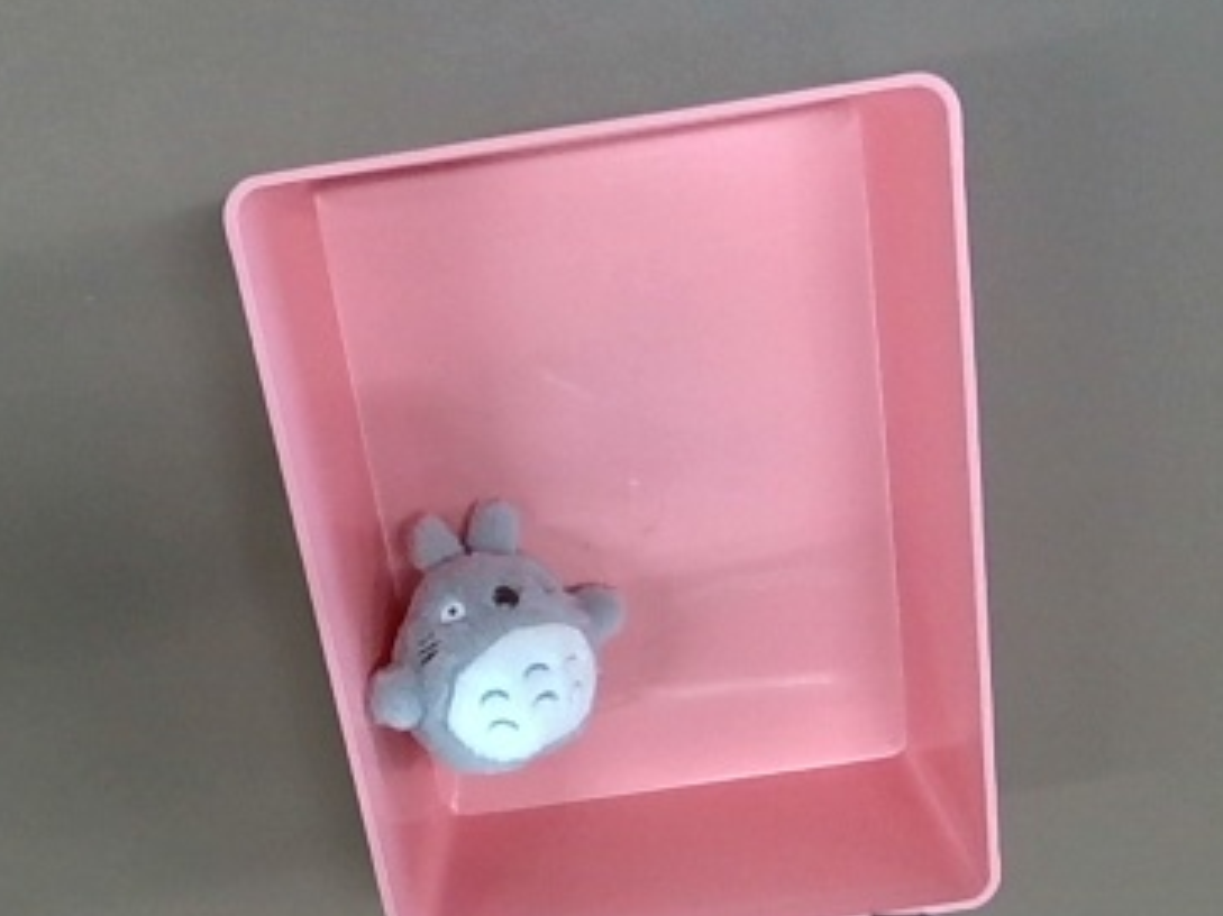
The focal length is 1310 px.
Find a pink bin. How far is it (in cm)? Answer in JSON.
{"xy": [678, 335], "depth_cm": 53.9}
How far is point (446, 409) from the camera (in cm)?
54.9
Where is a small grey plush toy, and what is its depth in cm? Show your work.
Location: (490, 678)
Opposite edges: (452, 762), (522, 558)
Span in pixels = sqrt((522 - 452)**2 + (762 - 558)**2) = 216 px
Physical span ~ 8.6 cm
Depth = focal length * physical span / span in pixels = 1310 * 8.6 / 216 = 52.2 cm
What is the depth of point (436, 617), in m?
0.520
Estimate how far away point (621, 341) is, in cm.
54.0
